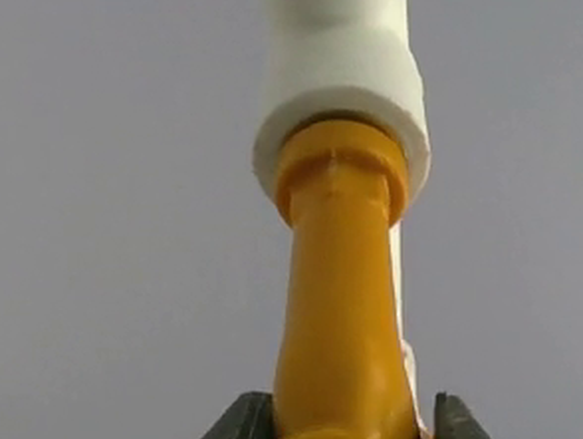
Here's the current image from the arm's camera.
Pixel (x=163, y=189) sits 62 cm from the camera.
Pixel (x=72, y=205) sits 62 cm from the camera.
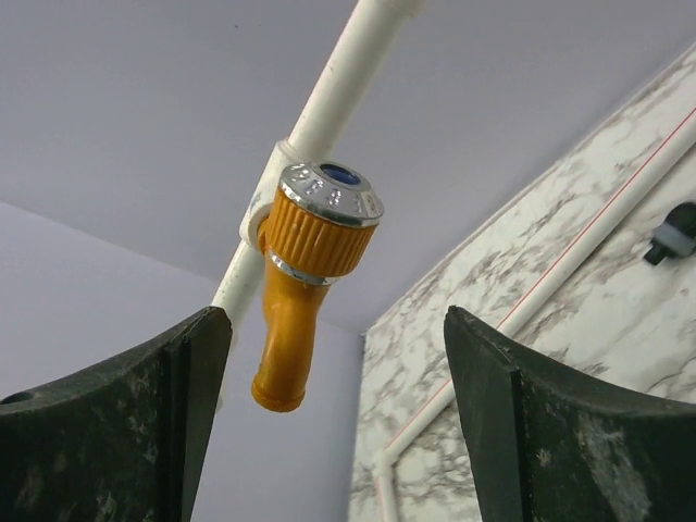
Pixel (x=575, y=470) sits 6 cm from the camera.
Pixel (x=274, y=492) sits 78 cm from the camera.
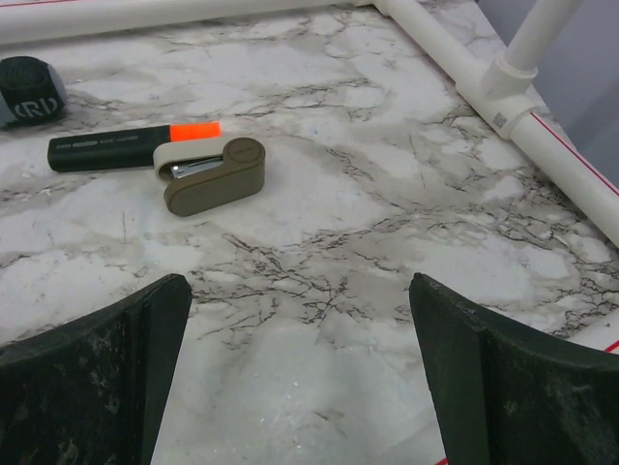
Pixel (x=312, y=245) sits 23 cm from the camera.
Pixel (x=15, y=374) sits 6 cm from the camera.
